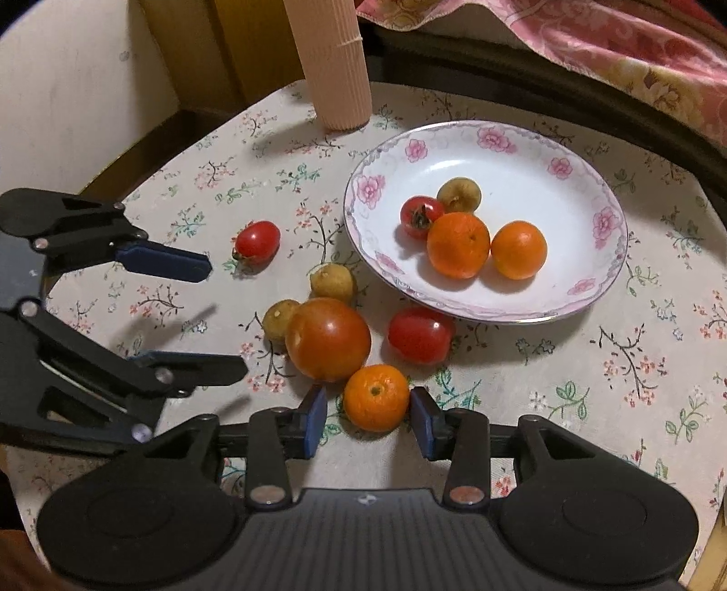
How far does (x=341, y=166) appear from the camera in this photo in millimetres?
271

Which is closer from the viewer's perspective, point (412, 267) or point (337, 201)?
point (412, 267)

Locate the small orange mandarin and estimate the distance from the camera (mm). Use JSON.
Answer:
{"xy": [377, 398], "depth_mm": 148}

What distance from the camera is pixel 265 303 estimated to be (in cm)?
21.0

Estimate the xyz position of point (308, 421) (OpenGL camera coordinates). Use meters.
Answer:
(-0.018, -0.033, -0.102)

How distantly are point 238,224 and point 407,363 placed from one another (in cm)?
17.6

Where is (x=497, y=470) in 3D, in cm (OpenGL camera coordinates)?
(6.2, -7.3, -14.1)

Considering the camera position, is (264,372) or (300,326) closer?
(300,326)

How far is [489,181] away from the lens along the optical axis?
22.6cm

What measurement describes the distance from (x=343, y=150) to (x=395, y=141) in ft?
0.245

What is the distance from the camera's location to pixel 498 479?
138 mm

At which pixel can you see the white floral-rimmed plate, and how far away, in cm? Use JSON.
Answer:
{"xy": [585, 290], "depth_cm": 14.8}

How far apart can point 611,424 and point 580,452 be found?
0.350 ft

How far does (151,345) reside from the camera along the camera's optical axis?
20.7 cm

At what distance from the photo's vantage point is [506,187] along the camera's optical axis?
220 millimetres

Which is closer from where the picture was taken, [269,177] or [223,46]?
[269,177]

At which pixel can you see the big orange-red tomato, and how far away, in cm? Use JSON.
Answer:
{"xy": [328, 339], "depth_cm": 15.1}

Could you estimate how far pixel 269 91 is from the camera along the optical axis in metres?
0.624

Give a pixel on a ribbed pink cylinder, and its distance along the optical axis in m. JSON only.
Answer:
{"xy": [333, 62], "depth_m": 0.231}

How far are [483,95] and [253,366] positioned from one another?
297 mm

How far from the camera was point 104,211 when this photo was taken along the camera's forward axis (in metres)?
0.134
